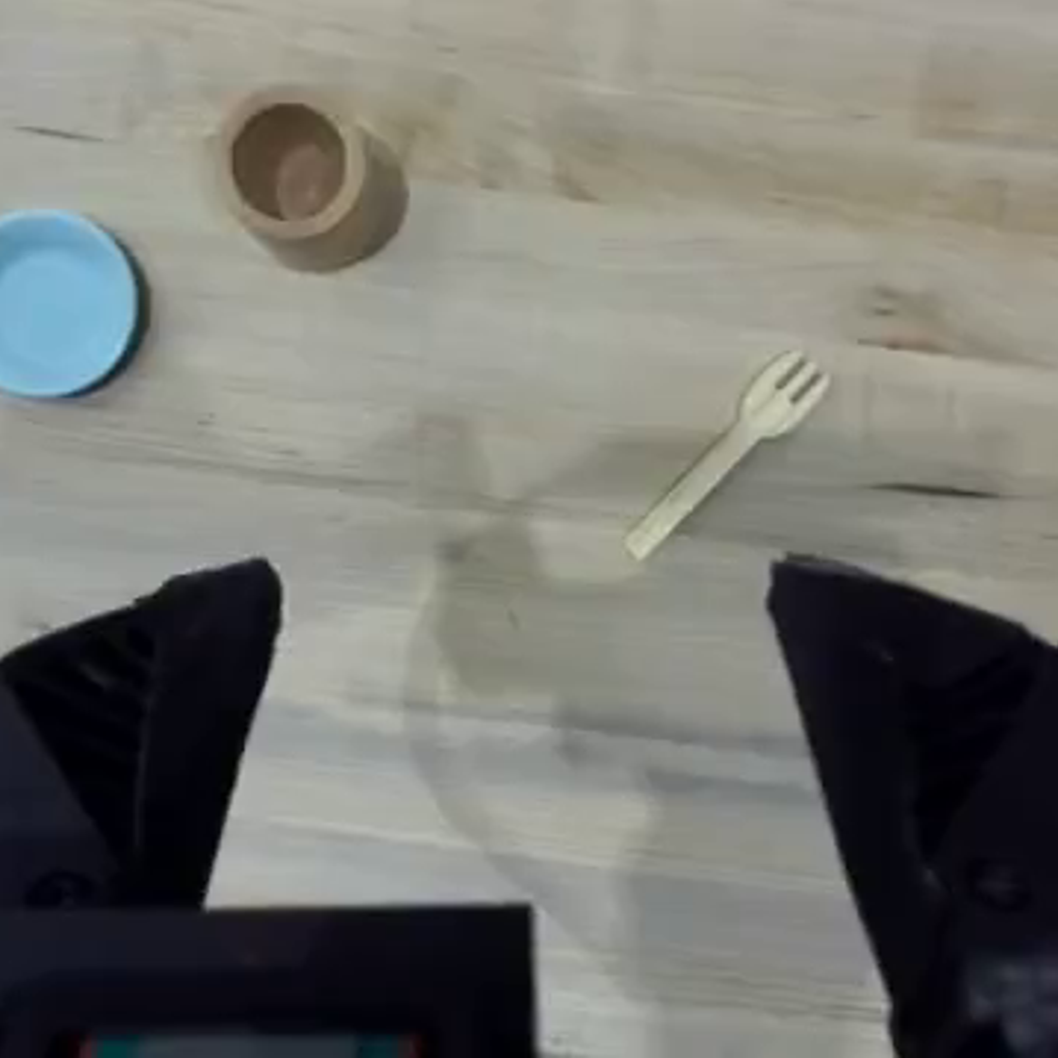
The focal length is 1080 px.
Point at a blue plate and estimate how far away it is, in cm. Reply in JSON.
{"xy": [42, 275], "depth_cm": 45.7}
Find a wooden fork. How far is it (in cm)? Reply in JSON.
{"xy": [788, 384], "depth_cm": 45.7}
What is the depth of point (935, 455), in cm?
46.2
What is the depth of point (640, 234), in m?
0.461
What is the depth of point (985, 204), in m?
0.461
